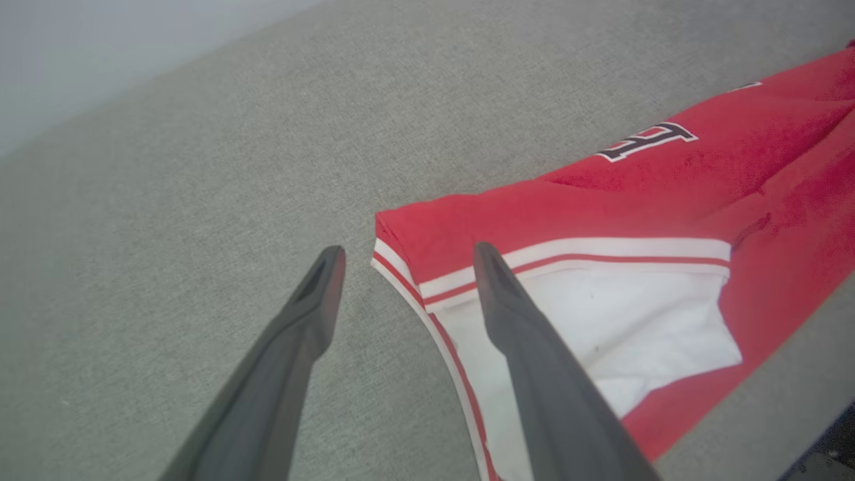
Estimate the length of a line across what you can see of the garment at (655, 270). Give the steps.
Actual size ≈ 16.5 cm
Edges: (610, 146), (707, 413)
Apparent size = √((707 − 610)² + (413 − 146)²) = 284 px
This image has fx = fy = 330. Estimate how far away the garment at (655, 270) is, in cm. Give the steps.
Distance = focal length × actual size / apparent size = 330 × 16.5 / 284 = 19.2 cm
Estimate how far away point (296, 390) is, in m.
0.073
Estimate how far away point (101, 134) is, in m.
0.264
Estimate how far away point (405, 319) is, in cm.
18.7
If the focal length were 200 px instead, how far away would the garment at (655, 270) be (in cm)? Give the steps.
Distance = focal length × actual size / apparent size = 200 × 16.5 / 284 = 11.6 cm
